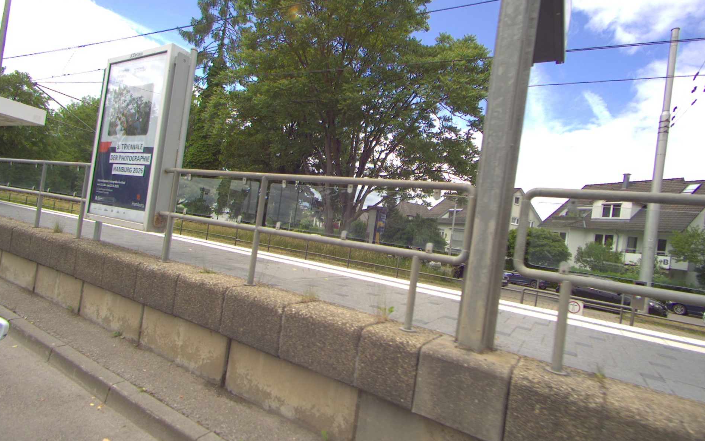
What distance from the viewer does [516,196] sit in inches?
81.5

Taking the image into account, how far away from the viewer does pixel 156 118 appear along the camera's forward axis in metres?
3.80

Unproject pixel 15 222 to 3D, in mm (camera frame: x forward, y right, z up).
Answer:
(5633, -5171, -40)

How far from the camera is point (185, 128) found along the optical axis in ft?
12.4

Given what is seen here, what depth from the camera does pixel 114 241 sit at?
4868mm

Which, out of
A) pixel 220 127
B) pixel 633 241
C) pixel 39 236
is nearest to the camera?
pixel 39 236

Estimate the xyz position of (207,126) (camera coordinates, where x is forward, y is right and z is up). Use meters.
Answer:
(23.15, -9.09, 5.66)

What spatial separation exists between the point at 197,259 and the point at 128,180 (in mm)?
1084

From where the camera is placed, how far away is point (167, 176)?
3.72 metres

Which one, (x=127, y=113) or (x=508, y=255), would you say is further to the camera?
(x=127, y=113)

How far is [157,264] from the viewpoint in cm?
356

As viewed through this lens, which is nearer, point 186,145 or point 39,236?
point 186,145

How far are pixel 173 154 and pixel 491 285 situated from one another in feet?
10.8

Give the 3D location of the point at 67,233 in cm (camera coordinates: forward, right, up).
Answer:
(505, -392, -18)

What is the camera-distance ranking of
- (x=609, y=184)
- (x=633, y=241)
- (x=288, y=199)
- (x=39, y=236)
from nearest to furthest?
(x=39, y=236) < (x=288, y=199) < (x=633, y=241) < (x=609, y=184)

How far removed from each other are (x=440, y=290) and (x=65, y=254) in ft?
14.3

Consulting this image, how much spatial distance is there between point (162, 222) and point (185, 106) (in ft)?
3.82

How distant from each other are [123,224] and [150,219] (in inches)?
16.9

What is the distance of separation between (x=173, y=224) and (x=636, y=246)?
40202 mm

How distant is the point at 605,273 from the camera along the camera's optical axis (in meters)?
29.0

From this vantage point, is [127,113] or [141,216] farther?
[127,113]

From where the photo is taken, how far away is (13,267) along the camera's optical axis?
5.02 m

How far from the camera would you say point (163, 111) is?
146 inches
